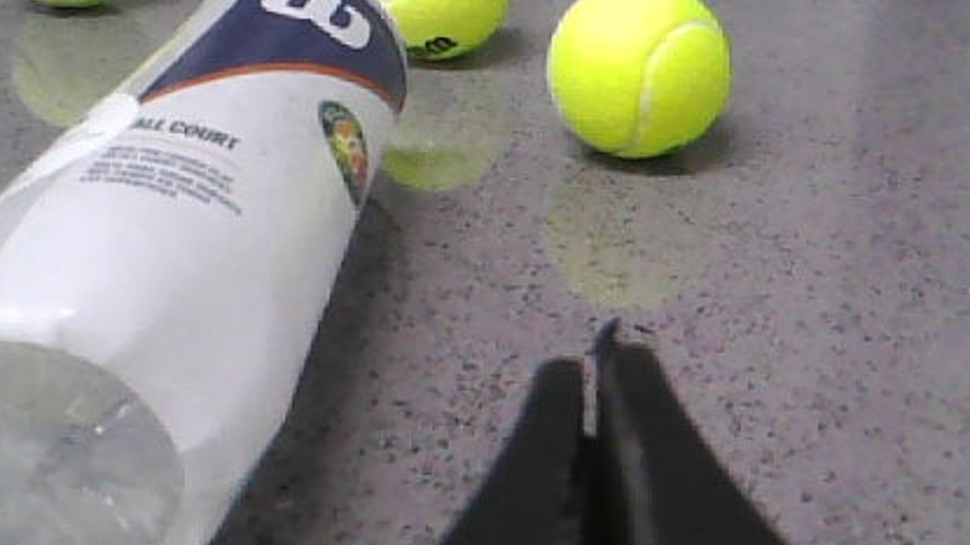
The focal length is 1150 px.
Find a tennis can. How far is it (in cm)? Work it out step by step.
Position in the image: (153, 293)
Edge pixels: (1, 194), (300, 376)
Apparent span = sqrt((300 - 1)^2 + (376 - 194)^2) = 350 px
Real span: about 6.7 cm
Depth = focal length * real span / apparent span = 1150 * 6.7 / 350 = 22.0 cm
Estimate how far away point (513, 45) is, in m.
0.552
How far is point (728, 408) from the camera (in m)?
0.285
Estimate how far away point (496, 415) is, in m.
0.279
